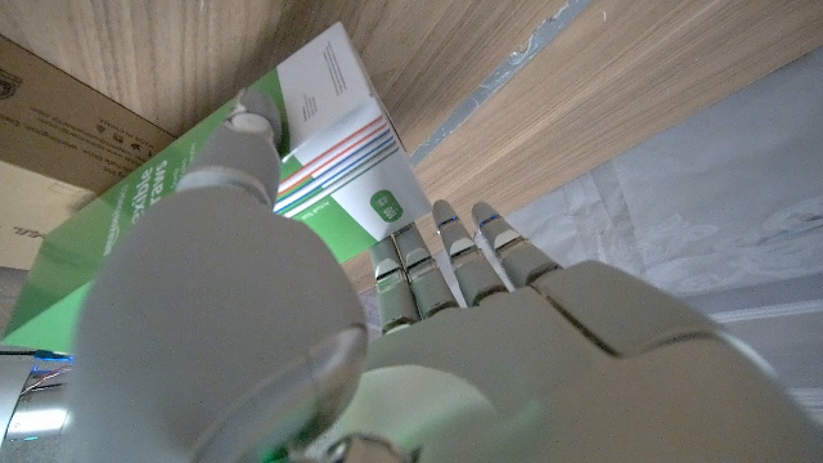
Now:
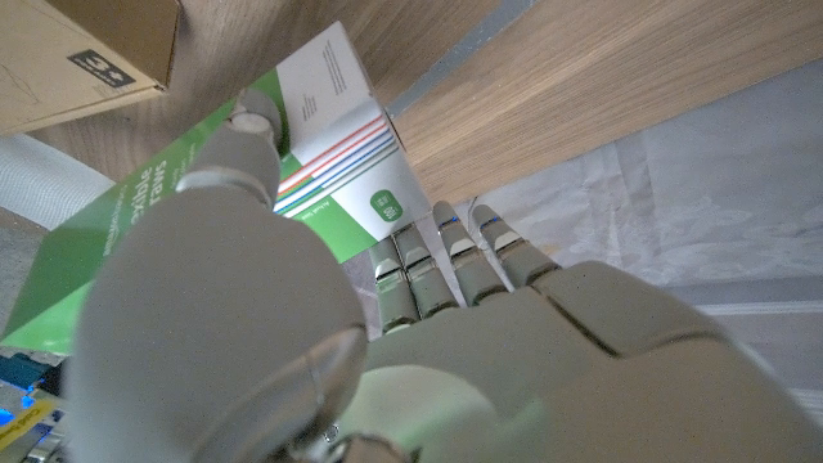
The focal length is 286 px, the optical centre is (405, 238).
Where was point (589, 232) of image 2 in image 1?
[580, 255]
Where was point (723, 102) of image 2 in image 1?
[677, 127]
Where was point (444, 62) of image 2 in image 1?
[419, 150]
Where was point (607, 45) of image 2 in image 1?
[553, 114]
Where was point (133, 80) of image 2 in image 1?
hidden
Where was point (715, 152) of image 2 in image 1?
[678, 173]
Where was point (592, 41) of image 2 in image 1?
[538, 114]
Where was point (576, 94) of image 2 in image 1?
[540, 147]
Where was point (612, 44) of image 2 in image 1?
[557, 112]
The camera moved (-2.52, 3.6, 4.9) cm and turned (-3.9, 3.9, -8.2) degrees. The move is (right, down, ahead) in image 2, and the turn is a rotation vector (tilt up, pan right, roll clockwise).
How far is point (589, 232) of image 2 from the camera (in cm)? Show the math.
In image 1: (580, 255)
Lens distortion: small
Without the rotation = (580, 255) rotated by (3.9, -3.9, 8.2) degrees = (551, 258)
Disparity in x = 551 − 589 = -38 px
Pixels from centre = 551 − 405 = 146 px
Depth = (focal length × move right − pixels from centre × move ahead) ÷ disparity = (286 × (-2.52) − 146 × 4.9) ÷ (-38) = (-720.72 − 715.4) ÷ (-38) = -1436.12 ÷ (-38) = 37.8 cm
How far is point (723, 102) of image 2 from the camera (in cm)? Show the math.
In image 1: (677, 127)
Lens distortion: small, but non-square pixels can throw off triangulation
Depth by eye ≈ 31.3 cm
